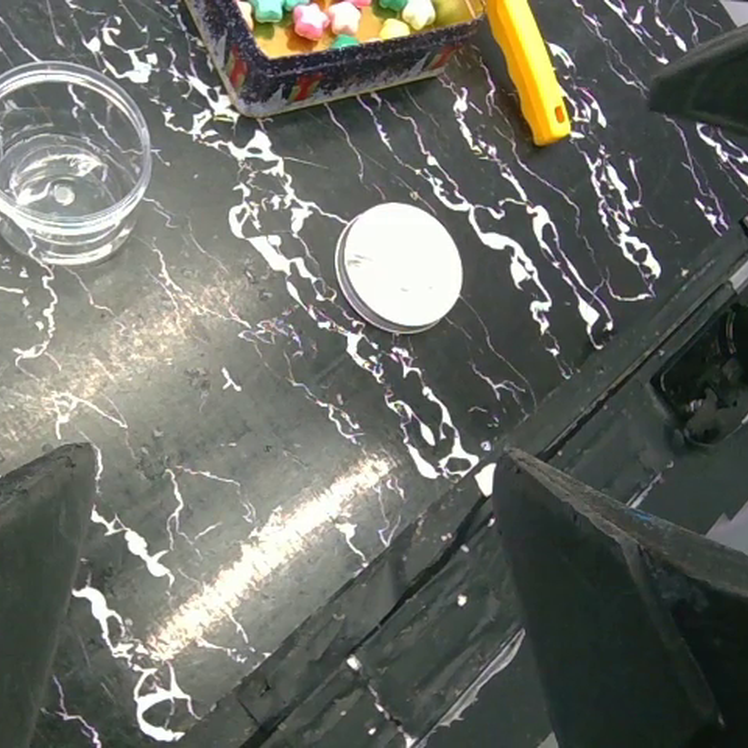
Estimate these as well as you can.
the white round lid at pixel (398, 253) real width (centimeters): 8.2
